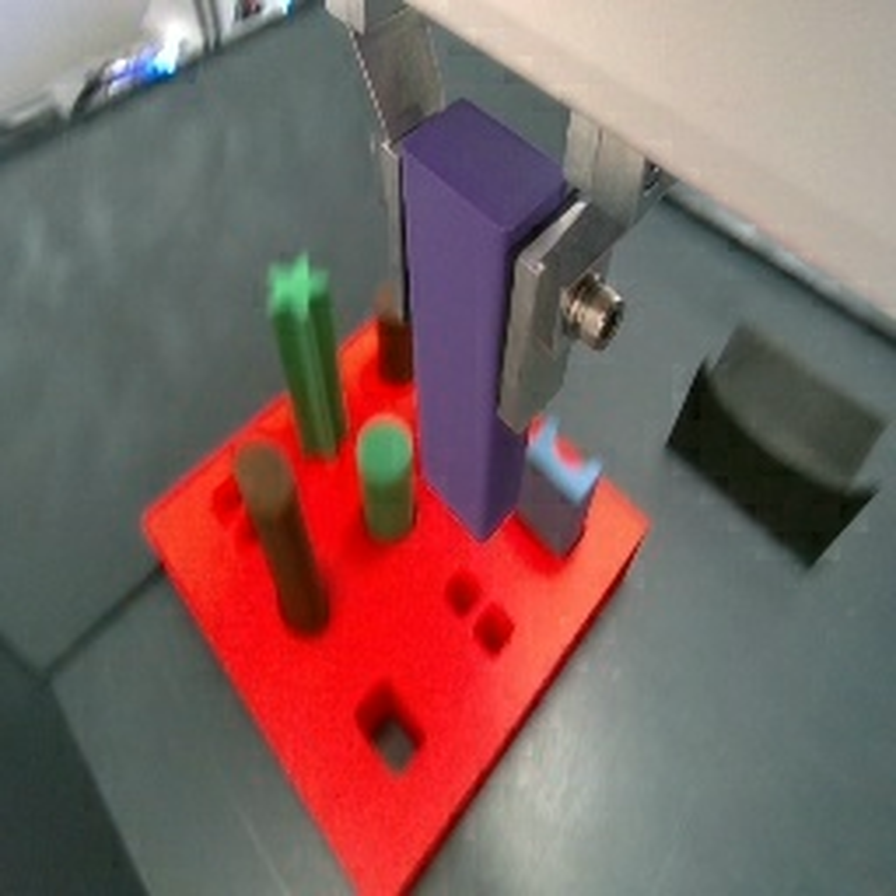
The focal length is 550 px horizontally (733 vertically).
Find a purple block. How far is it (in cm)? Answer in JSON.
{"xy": [474, 190], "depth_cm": 11.7}
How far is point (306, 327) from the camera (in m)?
0.30
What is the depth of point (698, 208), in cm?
57.0
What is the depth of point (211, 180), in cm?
39.3
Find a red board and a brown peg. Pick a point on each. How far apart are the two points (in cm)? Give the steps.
Red board: at (446, 638), depth ≈ 31.6 cm
Brown peg: at (264, 474), depth ≈ 24.3 cm
Gap in the image plane ≈ 11.0 cm
Depth gap = 31.6 − 24.3 = 7.3 cm
Distance = √(gap in the image plane² + depth gap²) = √(11.0² + 7.3²) = 13.2 cm
